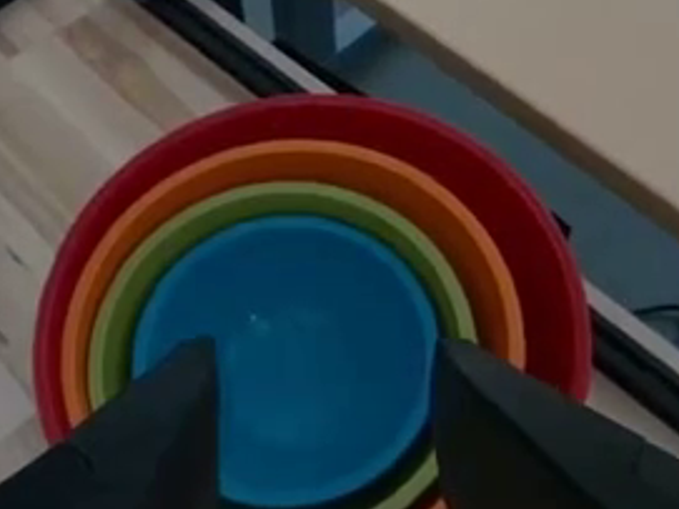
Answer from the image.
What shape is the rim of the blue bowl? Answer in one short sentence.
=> The rim of the blue bowl is round.
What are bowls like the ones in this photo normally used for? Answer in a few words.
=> Holding or mixing food
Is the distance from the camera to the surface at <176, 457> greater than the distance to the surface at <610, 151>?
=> Nope.
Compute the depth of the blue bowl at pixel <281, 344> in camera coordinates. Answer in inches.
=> 18 inches.
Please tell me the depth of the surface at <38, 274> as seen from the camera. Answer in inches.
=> 21 inches.
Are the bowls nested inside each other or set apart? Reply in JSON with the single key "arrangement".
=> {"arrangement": "nested"}
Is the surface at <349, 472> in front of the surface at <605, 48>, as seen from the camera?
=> Yep.
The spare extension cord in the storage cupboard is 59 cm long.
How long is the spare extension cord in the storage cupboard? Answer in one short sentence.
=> The spare extension cord is 59 cm long.
